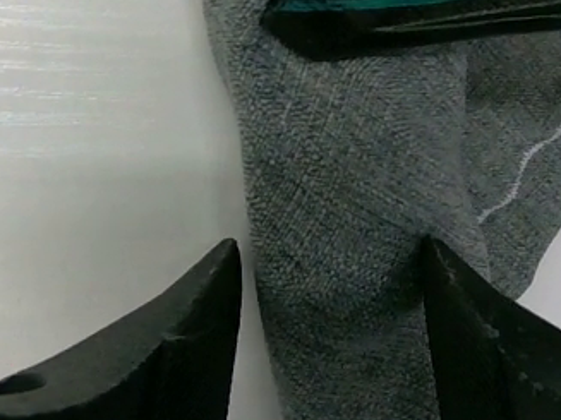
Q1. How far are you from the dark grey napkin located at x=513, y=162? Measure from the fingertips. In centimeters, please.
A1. 6.2 centimeters.

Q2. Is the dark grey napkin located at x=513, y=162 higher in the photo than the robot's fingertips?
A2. Yes.

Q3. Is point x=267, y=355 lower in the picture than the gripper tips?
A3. Yes.

